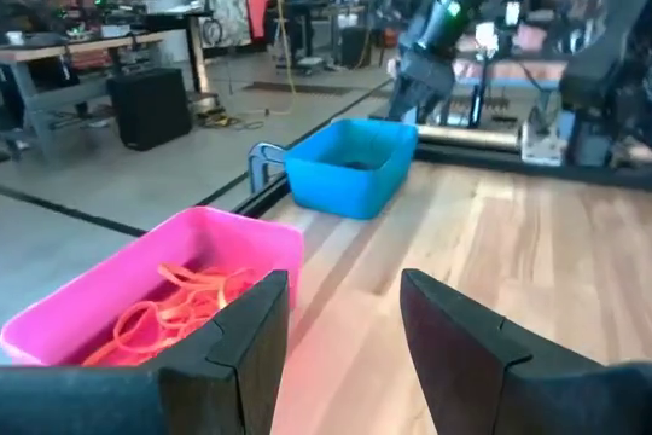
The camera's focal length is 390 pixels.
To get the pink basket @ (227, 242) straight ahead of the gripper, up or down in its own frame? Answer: down
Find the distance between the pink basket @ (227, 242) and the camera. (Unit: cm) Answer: 36.5
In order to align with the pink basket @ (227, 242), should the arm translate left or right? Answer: left
